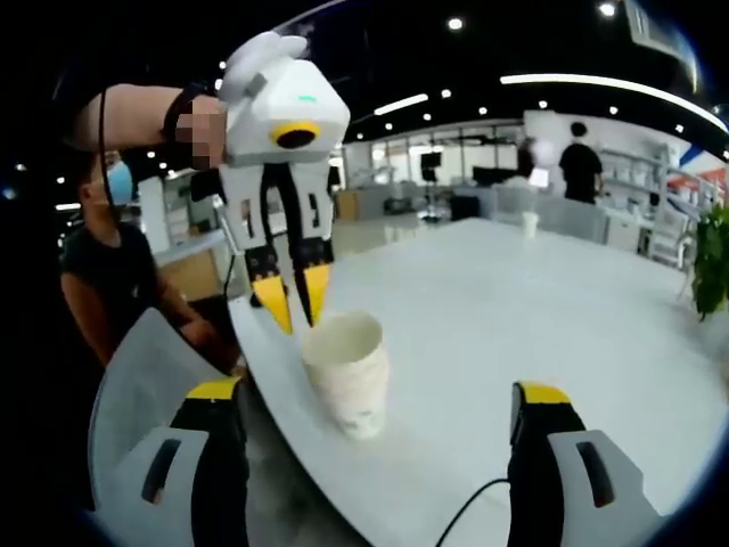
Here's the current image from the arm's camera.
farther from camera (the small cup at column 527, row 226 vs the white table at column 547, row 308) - The small cup.
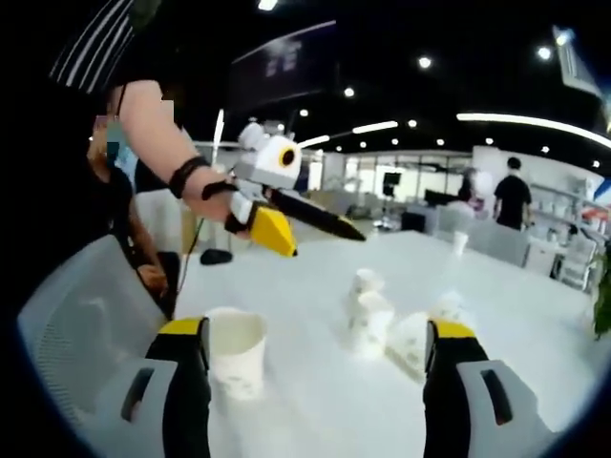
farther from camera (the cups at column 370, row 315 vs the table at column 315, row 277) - The table.
